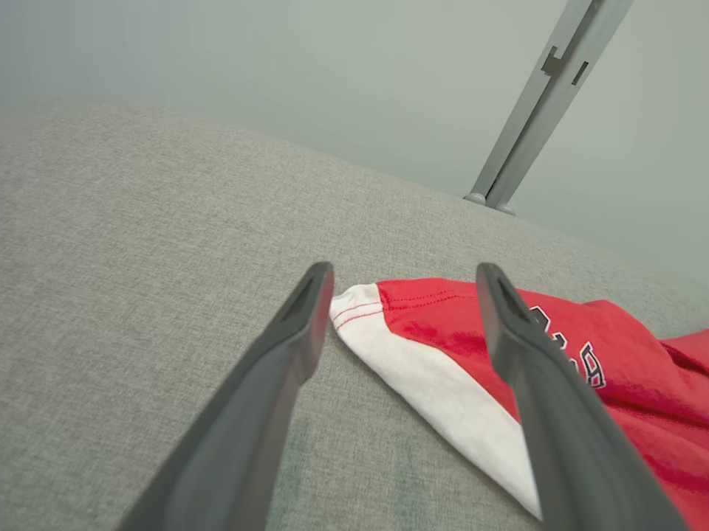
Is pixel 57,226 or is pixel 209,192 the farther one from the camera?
Pixel 209,192.
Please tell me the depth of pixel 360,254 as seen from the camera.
About 243 millimeters.
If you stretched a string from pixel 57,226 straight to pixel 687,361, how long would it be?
About 388 millimeters.
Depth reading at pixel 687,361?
About 207 millimeters.
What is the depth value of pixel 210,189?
About 260 millimeters.
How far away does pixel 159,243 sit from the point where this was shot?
About 215 millimeters.
